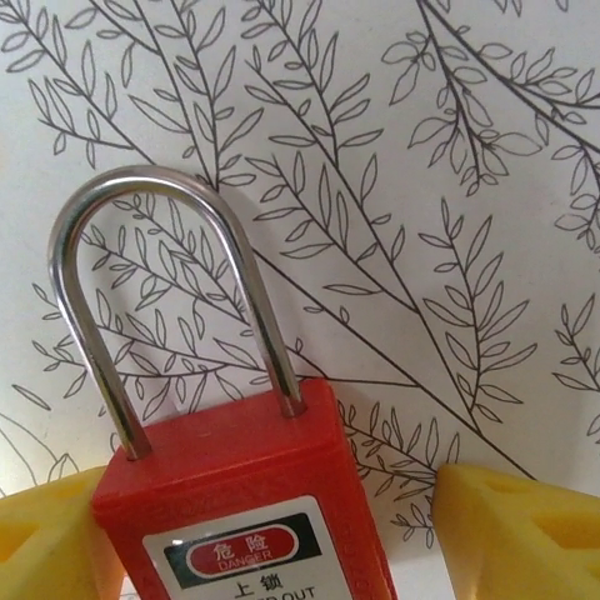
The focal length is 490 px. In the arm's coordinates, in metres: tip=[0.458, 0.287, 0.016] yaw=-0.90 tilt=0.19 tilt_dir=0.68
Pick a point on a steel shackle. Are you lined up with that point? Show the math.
Steel shackle: at (86, 315)
Where the gripper would land: (287, 485)
Offset right in the image ≈ -0.032 m
Offset up in the image ≈ 0.035 m
Image right, in the arm's axes = (cos(yaw), sin(yaw)) = (cos(-0.90), sin(-0.90)) = (0.622, -0.783)
Image up, in the arm's axes = (-sin(yaw), cos(yaw)) = (0.783, 0.622)
Move = offset right × image right + offset up × image up = -0.032 × (0.622, -0.783) + 0.035 × (0.783, 0.622) = (0.008, 0.047) m
Target = tip + move = (0.458, 0.287) + (0.008, 0.047) = (0.466, 0.334) m
Distance to move = √(0.008² + 0.047²) = 0.048 m
Lined up (within 0.02 m)? 0.048 ≥ 0.02, so no
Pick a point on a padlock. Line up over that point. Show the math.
Padlock: at (215, 463)
Where the gripper would land: (287, 485)
Offset right in the image ≈ -0.010 m
Offset up in the image ≈ 0.016 m
Image right, in the arm's axes = (cos(yaw), sin(yaw)) = (cos(-0.90), sin(-0.90)) = (0.622, -0.783)
Image up, in the arm's axes = (-sin(yaw), cos(yaw)) = (0.783, 0.622)
Move = offset right × image right + offset up × image up = -0.010 × (0.622, -0.783) + 0.016 × (0.783, 0.622) = (0.006, 0.018) m
Target = tip + move = (0.458, 0.287) + (0.006, 0.018) = (0.464, 0.305) m
Distance to move = √(0.006² + 0.018²) = 0.019 m
Lined up already (within 0.02 m)? 0.019 < 0.02, so yes
